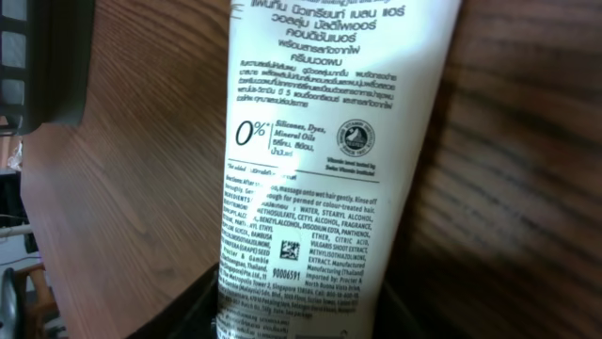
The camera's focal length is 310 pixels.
Input: Distance from the end of the fingers to the white tube at (337, 60), please.
(A) 65 millimeters (B) 129 millimeters (C) 33 millimeters (D) 17 millimeters
Output: A
